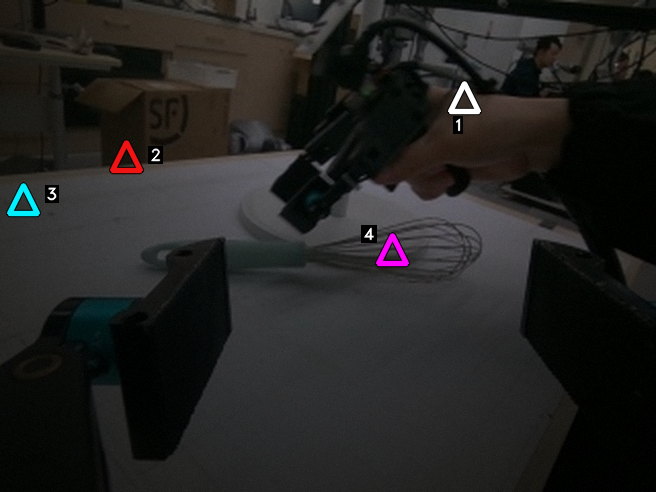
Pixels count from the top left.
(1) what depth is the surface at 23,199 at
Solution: It's 42.6 cm away.
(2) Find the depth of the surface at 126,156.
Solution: Maybe 190.5 cm.
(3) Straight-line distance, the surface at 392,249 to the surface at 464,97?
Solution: ~17.2 cm
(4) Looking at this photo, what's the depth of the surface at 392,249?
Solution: Looks like 43.4 cm.
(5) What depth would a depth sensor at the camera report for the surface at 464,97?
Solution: I'd estimate 30.0 cm.
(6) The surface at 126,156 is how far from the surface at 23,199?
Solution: 162.0 cm or so.
